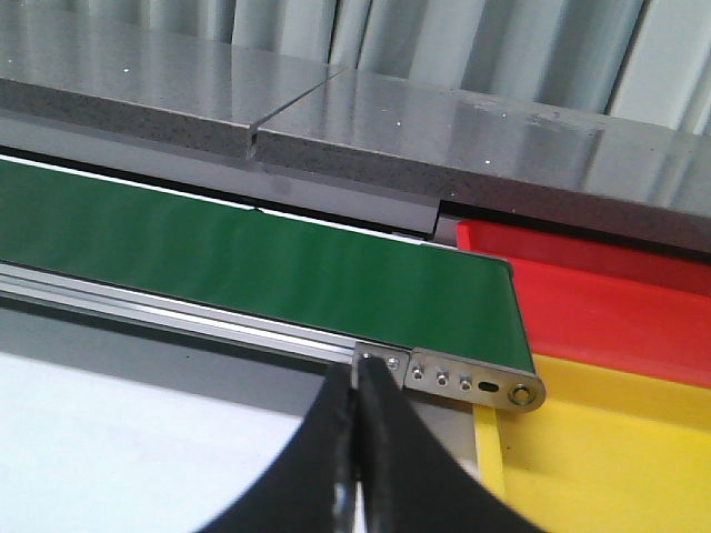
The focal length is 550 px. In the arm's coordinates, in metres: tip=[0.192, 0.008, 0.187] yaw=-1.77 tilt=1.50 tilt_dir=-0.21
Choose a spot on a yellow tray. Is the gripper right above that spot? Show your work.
Yellow tray: pixel (607, 443)
Where the gripper would land: below the picture
Error right in the picture ≈ 0.195 m
Error up in the picture ≈ 0.195 m
Picture right, in the arm's axes = (cos(yaw), sin(yaw)) = (cos(-1.77), sin(-1.77)) = (-0.198, -0.980)
Picture up, in the arm's axes = (-sin(yaw), cos(yaw)) = (0.980, -0.198)
Move = error right × picture right + error up × picture up = 0.195 × (-0.198, -0.980) + 0.195 × (0.980, -0.198) = (0.152, -0.230) m
Target = tip + move = (0.192, 0.008) + (0.152, -0.230) = (0.344, -0.222) m
Distance to move = √(0.152² + (-0.230)²) = 0.276 m
Lined up (within 0.02 m)? 0.276 ≥ 0.02, so no
